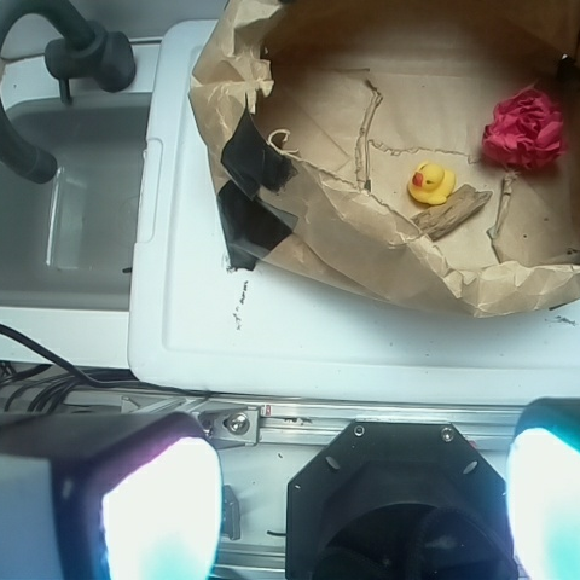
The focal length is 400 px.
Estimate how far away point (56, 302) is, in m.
0.302
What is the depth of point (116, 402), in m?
0.293
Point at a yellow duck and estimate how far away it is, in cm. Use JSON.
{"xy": [430, 183], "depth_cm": 27.8}
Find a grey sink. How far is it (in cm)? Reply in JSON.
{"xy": [69, 206], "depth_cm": 31.3}
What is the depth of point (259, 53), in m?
0.212
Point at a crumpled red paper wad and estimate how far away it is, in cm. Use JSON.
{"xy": [525, 129], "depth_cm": 26.5}
